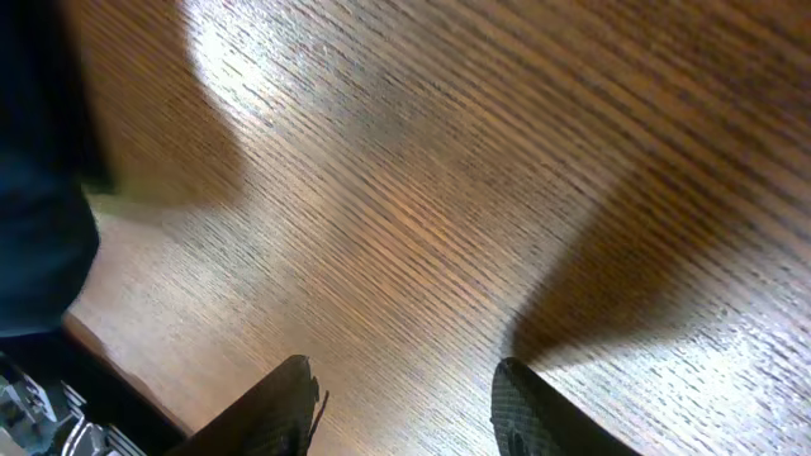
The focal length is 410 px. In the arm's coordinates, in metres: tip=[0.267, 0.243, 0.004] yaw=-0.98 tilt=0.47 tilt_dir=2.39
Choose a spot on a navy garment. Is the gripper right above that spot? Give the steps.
Navy garment: pixel (48, 146)
Spot straight below the gripper: (429, 332)
Offset right in the image ~ -0.128 m
Offset up in the image ~ 0.034 m
Image right, in the arm's axes = (cos(yaw), sin(yaw)) = (cos(-0.98), sin(-0.98)) = (0.557, -0.830)
Image up, in the arm's axes = (-sin(yaw), cos(yaw)) = (0.830, 0.557)
Move = offset right * image right + offset up * image up = -0.128 * (0.557, -0.830) + 0.034 * (0.830, 0.557) = (-0.043, 0.125) m
New position = tip + move = (0.267, 0.243) + (-0.043, 0.125) = (0.224, 0.368) m
Distance to move = sqrt((-0.043)**2 + 0.125**2) = 0.132 m
Lined up (within 0.02 m)? 0.132 >= 0.02, so no
